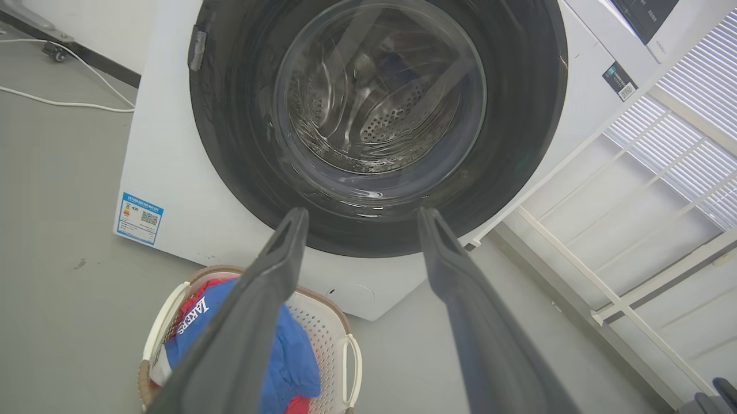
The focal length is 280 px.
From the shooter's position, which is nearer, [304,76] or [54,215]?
[304,76]

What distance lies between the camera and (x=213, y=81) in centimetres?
34.6

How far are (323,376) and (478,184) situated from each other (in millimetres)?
439

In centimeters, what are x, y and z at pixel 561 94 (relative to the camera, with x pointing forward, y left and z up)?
(35.5, -25.3, 13.6)

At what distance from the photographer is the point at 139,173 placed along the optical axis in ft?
1.485

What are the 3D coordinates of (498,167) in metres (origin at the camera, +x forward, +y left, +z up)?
(0.431, -0.205, 0.049)

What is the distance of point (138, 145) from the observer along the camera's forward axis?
0.425 m

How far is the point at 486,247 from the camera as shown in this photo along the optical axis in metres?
1.591

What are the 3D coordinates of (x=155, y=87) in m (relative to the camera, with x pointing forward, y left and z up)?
(0.375, 0.285, 0.152)

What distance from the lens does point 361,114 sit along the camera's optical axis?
45.3 cm

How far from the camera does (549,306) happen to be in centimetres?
145.2

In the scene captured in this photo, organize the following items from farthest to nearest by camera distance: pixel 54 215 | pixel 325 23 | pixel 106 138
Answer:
pixel 106 138
pixel 54 215
pixel 325 23

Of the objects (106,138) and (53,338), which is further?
(106,138)

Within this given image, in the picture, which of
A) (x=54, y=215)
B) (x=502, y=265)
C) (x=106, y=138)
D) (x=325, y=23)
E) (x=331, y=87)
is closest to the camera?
(x=325, y=23)

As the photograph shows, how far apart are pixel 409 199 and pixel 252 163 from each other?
0.261 m

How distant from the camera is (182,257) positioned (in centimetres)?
57.1

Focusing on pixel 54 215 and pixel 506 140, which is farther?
pixel 54 215

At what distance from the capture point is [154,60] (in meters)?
0.355

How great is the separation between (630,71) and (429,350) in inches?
30.66

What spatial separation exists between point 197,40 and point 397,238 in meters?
0.398

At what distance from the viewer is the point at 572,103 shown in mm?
405

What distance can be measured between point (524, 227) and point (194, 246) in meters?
1.896

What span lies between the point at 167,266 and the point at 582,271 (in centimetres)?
205.4
